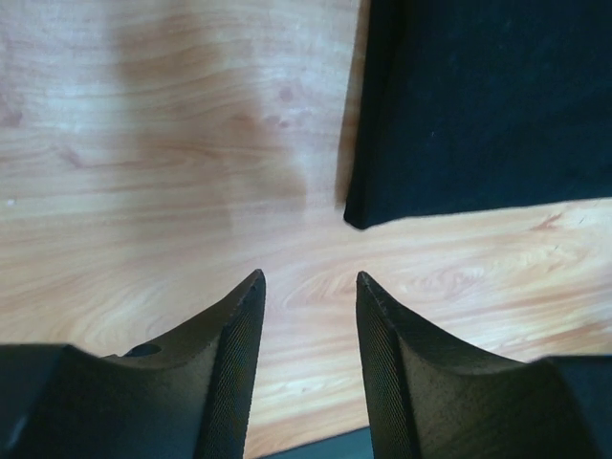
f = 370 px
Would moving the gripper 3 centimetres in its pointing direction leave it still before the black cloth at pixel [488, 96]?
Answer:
Yes
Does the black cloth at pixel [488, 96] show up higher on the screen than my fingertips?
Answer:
Yes
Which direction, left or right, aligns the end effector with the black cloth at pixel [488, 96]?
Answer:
right
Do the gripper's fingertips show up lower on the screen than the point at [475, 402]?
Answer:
No
